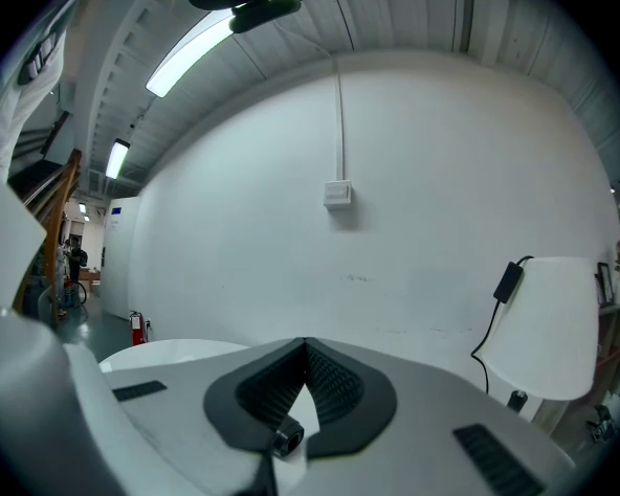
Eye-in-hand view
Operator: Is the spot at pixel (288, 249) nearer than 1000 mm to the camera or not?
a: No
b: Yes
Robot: b
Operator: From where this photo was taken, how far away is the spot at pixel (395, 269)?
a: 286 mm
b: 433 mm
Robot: b
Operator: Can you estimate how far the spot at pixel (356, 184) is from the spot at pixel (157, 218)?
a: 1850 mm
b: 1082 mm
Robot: a
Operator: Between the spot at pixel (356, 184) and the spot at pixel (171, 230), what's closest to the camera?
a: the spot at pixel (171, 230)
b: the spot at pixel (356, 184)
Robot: b
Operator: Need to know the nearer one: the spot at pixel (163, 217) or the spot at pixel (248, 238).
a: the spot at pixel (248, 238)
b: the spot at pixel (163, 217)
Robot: a
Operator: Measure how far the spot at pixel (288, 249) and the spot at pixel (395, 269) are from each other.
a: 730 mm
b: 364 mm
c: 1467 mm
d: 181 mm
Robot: b
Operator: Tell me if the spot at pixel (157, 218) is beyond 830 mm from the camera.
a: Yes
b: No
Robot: a
